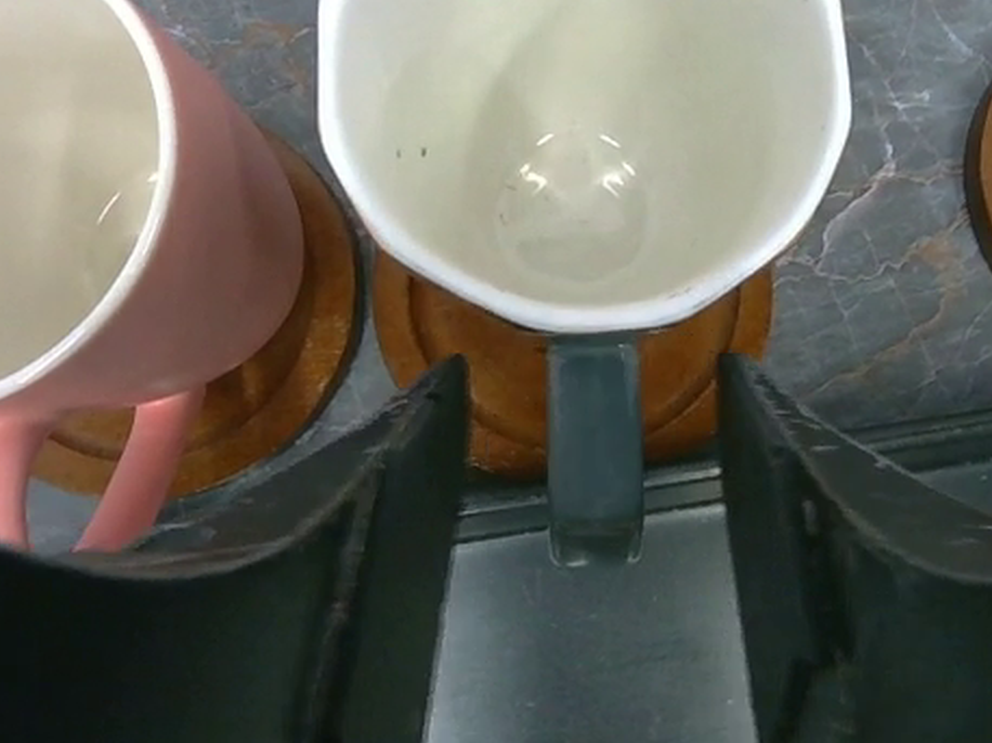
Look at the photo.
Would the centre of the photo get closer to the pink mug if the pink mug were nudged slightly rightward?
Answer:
Yes.
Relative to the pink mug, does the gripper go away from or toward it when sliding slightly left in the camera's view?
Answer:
Toward.
